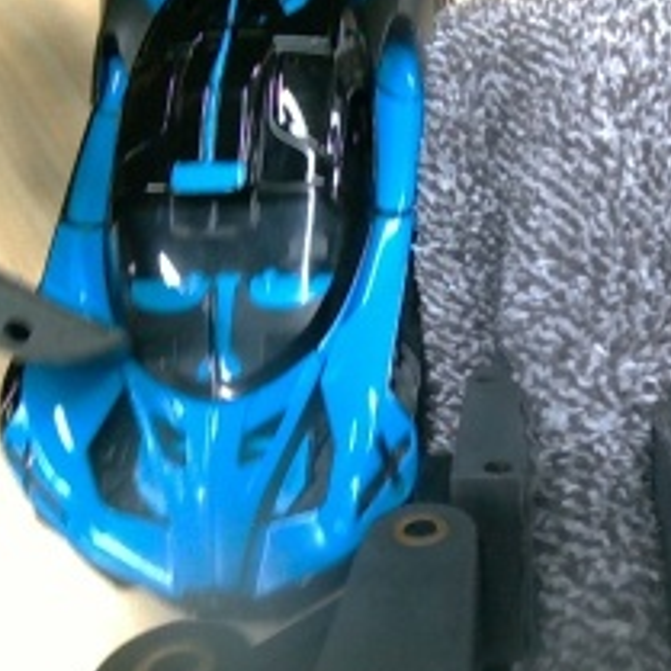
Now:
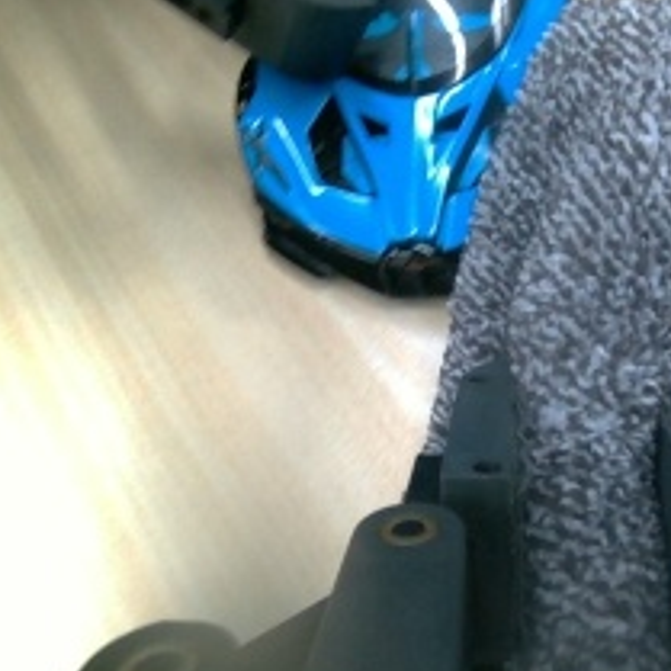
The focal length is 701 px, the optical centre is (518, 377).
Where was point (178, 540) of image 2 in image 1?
out of view
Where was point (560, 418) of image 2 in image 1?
moved
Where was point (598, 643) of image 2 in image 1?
moved
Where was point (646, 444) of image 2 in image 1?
moved
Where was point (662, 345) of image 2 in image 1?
moved
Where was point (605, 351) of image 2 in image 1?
moved
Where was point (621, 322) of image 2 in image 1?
moved
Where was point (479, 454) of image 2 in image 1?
on the gripper
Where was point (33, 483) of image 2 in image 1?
out of view
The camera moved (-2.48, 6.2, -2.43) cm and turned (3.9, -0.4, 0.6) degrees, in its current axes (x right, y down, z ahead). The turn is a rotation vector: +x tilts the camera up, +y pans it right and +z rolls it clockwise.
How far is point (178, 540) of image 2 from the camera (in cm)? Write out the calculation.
Match in image 1: out of view, so can't triangulate
Estimated depth: about 12.8 cm
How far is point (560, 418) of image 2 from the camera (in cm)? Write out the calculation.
Match in image 1: it moved, so can't triangulate
Estimated depth: about 7.9 cm
